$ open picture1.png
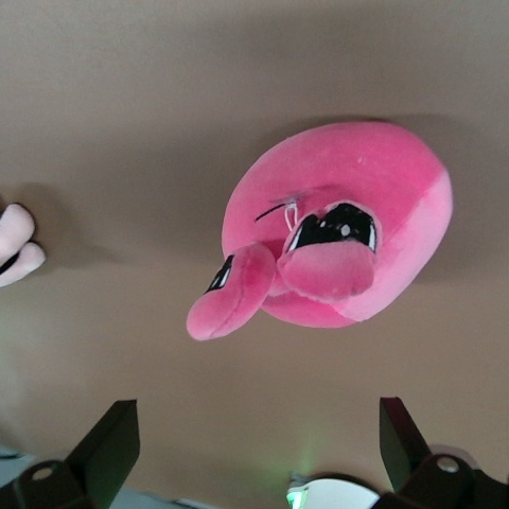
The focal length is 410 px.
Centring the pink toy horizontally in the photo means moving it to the left.
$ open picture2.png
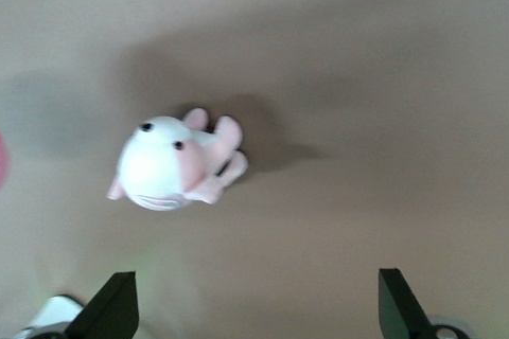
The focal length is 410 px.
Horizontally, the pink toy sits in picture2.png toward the left.
